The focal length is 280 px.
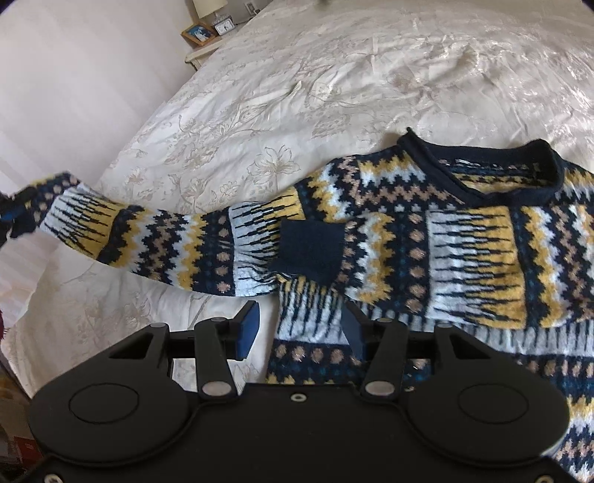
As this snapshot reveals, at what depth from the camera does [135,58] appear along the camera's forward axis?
1052 mm

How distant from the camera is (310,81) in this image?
17.33 inches

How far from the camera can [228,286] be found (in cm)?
25.9

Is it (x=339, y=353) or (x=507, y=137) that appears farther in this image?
(x=507, y=137)

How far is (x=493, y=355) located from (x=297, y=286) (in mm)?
199

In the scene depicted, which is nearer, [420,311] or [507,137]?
[420,311]

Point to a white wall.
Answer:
[74, 74]

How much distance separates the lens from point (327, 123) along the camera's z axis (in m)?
0.358

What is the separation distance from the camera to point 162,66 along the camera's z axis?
1218mm

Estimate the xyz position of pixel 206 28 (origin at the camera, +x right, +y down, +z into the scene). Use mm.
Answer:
(-591, -1339, 1250)

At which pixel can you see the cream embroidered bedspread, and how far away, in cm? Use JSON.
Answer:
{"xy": [297, 74], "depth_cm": 47.6}

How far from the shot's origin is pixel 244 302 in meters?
0.273

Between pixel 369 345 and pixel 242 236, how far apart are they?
8.65 inches

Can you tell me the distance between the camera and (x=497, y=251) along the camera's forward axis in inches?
7.71

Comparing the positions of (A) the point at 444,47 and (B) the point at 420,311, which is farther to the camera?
(A) the point at 444,47

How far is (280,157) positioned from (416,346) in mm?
319

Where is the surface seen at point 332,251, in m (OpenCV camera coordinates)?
(0.028, 0.007, 0.250)

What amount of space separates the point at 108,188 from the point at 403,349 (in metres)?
0.636

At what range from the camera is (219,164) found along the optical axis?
400mm
